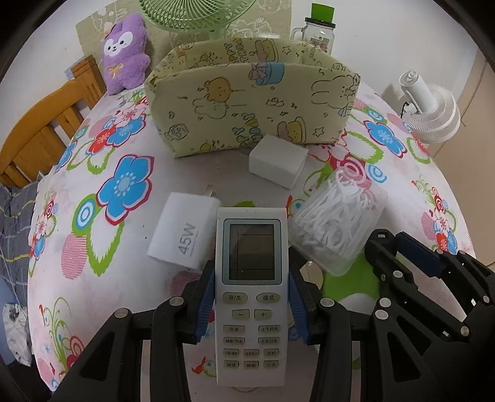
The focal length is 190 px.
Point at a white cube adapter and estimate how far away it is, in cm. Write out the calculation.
Location: (275, 159)
Endpoints: (252, 149), (301, 170)
Apparent size = sqrt((301 - 252)**2 + (170 - 149)**2) = 53 px
Actual size ~ 4.8 cm
Distance = focal length * actual size / apparent size = 190 * 4.8 / 53 = 17.2 cm
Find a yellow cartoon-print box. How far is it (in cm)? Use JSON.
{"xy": [222, 94], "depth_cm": 13.0}
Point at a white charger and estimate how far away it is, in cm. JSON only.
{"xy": [182, 239], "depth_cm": 12.6}
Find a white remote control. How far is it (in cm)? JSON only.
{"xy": [251, 258], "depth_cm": 10.8}
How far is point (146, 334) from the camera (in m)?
0.06
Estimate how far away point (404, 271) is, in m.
0.09
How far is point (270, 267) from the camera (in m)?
0.11
